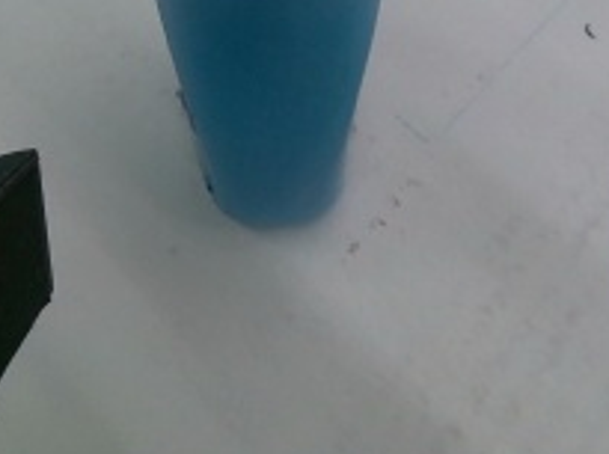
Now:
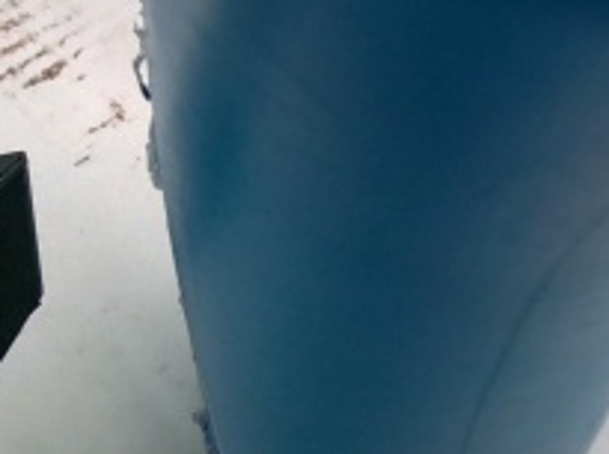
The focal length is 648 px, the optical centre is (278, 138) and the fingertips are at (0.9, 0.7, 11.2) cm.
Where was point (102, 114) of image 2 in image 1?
out of view
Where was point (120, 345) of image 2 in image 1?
[136, 77]
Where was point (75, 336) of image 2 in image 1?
[104, 70]
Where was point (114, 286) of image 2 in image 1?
[129, 40]
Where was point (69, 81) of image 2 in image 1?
out of view
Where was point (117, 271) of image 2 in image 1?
[130, 30]
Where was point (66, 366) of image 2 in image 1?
[100, 90]
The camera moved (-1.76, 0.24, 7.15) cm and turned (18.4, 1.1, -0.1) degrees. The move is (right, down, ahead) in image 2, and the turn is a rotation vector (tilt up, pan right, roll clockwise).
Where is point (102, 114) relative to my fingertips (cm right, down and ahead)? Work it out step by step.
In image 1: out of view, so can't triangulate
Depth by eye ≈ 20.8 cm
Right of the camera = (x - centre x) · depth / focal length = (102 - 278) · 20.8 / 648 = -5.6 cm
Down from the camera = (y - centre y) · depth / focal length = (114 - 138) · 20.8 / 648 = -0.8 cm
Offset = (right, down, depth) - fingertips = (-5.6, -0.8, 20.8) - (0.9, 0.7, 11.2) = (-6.5, -1.5, 9.6) cm
Between the fingers? no
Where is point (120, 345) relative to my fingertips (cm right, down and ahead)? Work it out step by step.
In image 1: (136, 77)
Lens distortion: small
Without the rotation = (136, 77) rotated by (-18.4, -1.1, 0.1) degrees = (119, 288)
Shift in y = 288 - 345 = -57 px
Pixels from centre = 288 - 138 = 150 px
Depth = (focal length · move down - pixels from centre · move ahead) / shift = (648 · 0.24 - 150 · 7.15) / (-57) = (155.52 - 1072.5) / (-57) = -916.98 / (-57) = 16.1 cm
Right of the camera = (x - centre x) · depth / focal length = (120 - 278) · 16.1 / 648 = -3.9 cm
Down from the camera = (y - centre y) · depth / focal length = (345 - 138) · 16.1 / 648 = 5.1 cm
Offset = (right, down, depth) - fingertips = (-3.9, 5.1, 16.1) - (0.9, 0.7, 11.2) = (-4.8, 4.4, 4.9) cm
Between the fingers? no
